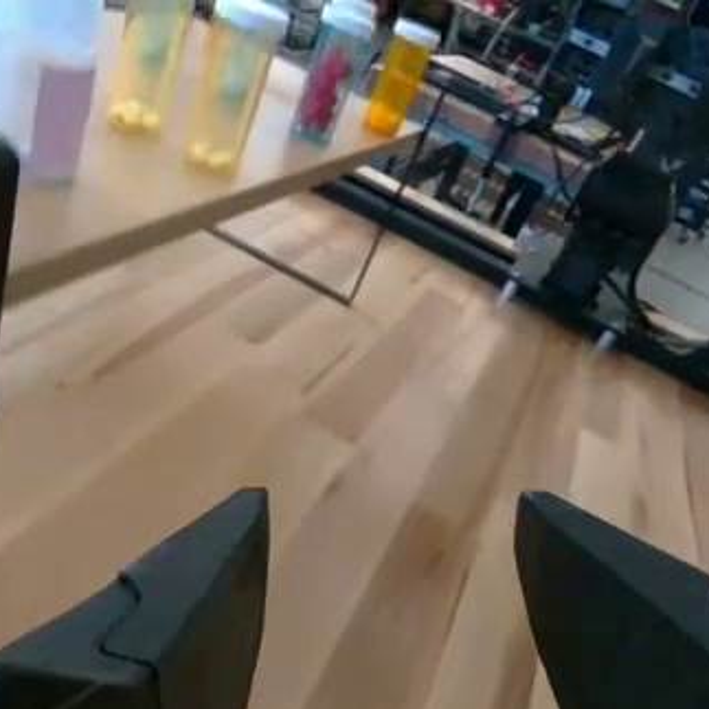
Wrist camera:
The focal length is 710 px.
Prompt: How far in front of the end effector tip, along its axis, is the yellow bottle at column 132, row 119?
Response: 20.6 centimetres

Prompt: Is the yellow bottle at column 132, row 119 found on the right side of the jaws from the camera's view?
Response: Nope

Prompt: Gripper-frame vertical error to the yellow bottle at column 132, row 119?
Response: Up by 6.5 centimetres

